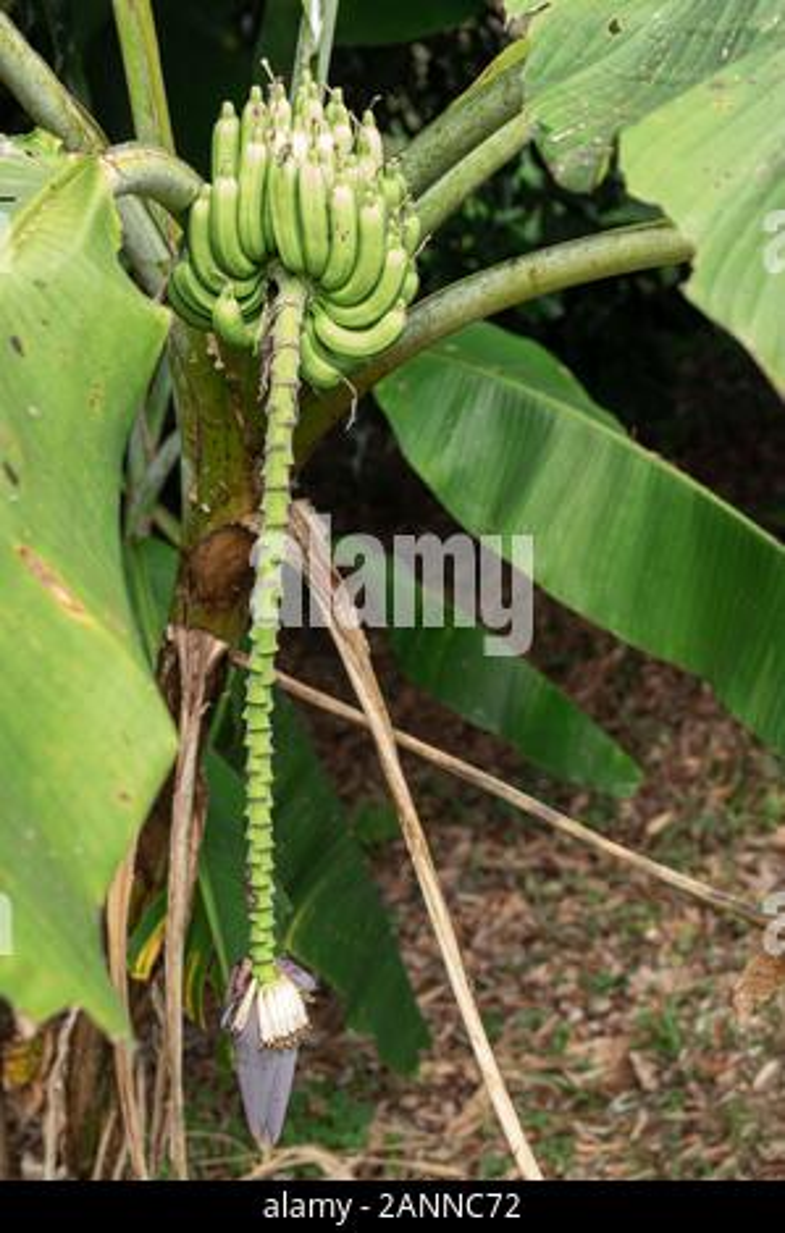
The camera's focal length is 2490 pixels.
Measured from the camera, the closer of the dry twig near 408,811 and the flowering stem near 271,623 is the flowering stem.
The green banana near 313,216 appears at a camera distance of 2.43 m.
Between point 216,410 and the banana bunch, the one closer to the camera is the banana bunch.
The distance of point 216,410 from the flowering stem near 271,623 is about 0.72 m.
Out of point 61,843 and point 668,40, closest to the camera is point 61,843.
